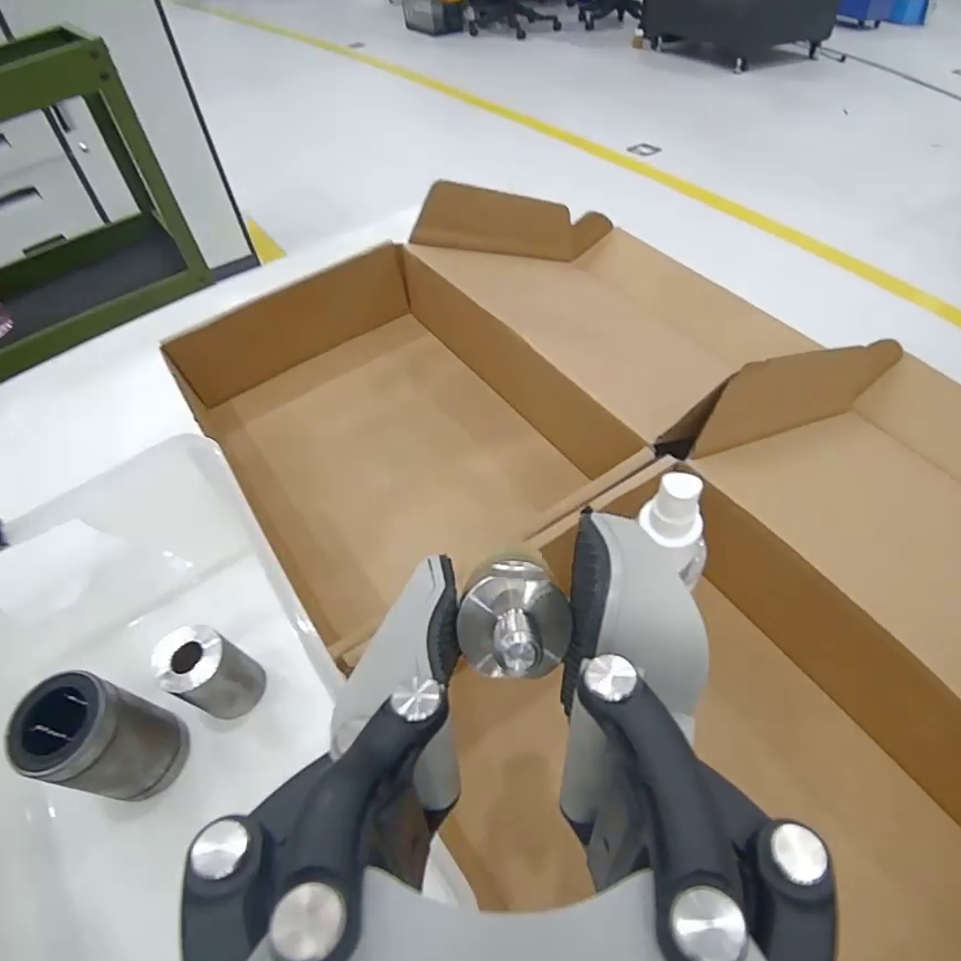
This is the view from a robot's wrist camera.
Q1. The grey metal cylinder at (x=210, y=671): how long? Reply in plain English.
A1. The real-world length of the grey metal cylinder at (x=210, y=671) comes to approximately 2.4 inches.

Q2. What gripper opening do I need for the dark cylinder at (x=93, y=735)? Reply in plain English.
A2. The dark cylinder at (x=93, y=735) measures 2.1 inches across.

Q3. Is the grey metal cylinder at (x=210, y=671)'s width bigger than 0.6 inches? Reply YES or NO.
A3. YES

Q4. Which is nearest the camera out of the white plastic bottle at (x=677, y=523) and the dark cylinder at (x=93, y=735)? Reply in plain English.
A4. Of the white plastic bottle at (x=677, y=523) and the dark cylinder at (x=93, y=735), nearest the camera position is the white plastic bottle.

